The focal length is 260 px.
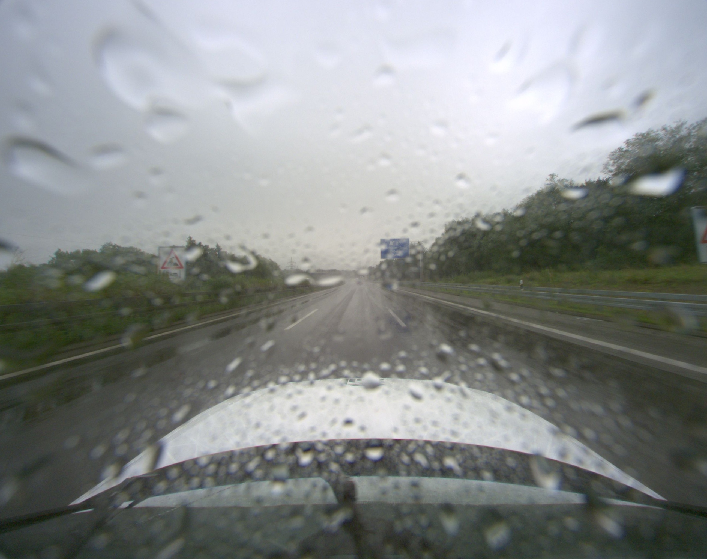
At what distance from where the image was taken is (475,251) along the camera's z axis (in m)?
50.0

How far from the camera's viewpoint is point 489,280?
29.1 meters

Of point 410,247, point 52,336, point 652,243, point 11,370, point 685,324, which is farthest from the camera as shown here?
point 410,247

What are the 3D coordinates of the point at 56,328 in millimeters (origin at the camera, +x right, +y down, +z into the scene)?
(-7288, 1200, 6375)

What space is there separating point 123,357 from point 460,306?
13962 millimetres

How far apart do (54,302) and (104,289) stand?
181 cm

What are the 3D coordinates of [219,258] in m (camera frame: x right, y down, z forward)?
(-6.83, -0.92, 13.02)

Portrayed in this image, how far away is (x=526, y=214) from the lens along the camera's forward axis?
35.5m

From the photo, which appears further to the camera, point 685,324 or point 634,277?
point 634,277

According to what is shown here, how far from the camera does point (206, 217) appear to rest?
497 inches

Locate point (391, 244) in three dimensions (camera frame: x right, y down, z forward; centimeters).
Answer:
(625, -623, 4973)

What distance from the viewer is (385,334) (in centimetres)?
4942

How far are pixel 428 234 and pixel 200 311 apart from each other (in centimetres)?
4236

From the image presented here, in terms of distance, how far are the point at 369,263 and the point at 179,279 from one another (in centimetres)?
3942

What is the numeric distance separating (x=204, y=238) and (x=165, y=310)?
4113 mm

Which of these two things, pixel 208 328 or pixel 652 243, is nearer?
pixel 652 243

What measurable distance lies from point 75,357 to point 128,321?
297 cm

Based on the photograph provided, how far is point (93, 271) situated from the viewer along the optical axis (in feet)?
35.5

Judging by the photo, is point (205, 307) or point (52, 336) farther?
point (205, 307)

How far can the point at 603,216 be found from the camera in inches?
1004

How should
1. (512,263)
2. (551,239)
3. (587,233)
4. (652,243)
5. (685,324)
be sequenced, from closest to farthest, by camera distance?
(685,324), (652,243), (587,233), (551,239), (512,263)

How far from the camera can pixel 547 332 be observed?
7244 mm

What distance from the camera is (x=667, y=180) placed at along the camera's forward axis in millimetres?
7911
